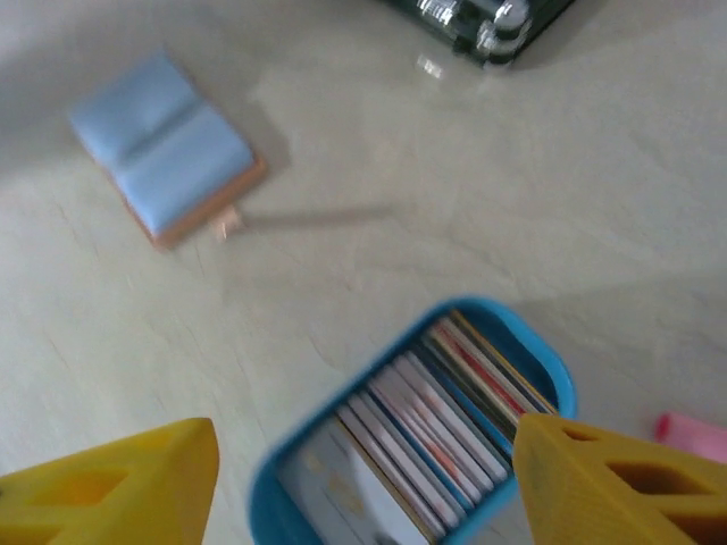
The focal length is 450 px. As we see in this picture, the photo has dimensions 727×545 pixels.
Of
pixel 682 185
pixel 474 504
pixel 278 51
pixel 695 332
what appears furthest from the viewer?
pixel 278 51

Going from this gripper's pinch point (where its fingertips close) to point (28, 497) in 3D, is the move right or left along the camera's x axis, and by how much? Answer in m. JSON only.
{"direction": "left", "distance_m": 0.048}

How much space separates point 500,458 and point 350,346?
114 mm

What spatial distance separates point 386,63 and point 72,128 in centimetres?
27.3

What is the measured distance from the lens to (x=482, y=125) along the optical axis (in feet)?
1.146

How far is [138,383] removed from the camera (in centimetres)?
30.4

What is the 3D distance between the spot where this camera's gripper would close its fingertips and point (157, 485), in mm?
41

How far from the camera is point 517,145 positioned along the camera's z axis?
34.1 centimetres

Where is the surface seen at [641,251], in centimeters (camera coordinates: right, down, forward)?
(19.7, -1.6, 30.9)

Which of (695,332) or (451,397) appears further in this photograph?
(695,332)

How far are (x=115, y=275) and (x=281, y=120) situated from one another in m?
0.176

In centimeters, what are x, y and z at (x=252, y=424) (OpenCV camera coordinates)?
(-6.9, 9.8, 29.0)

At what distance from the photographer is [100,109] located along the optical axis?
1.197ft

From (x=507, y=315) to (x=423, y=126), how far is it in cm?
17.3

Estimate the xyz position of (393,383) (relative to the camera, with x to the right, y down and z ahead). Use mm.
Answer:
(21, 65, 265)

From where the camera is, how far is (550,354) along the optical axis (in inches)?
9.84

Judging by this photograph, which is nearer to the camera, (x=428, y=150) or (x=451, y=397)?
(x=451, y=397)

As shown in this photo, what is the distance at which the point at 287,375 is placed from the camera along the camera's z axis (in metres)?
0.299

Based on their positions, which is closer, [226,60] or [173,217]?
[173,217]

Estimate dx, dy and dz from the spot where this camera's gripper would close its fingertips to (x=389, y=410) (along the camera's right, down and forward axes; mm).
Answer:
(17, 45, 169)

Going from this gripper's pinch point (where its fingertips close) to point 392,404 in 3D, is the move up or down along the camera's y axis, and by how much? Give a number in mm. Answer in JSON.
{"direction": "down", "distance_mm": 42}

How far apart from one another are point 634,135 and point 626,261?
105 millimetres

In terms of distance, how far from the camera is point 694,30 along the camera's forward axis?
36.4 centimetres

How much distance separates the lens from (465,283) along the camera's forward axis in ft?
1.018

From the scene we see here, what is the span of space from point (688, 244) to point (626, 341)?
0.086 m

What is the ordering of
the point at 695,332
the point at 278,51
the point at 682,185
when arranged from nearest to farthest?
the point at 695,332
the point at 682,185
the point at 278,51

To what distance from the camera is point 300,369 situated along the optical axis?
0.299 m
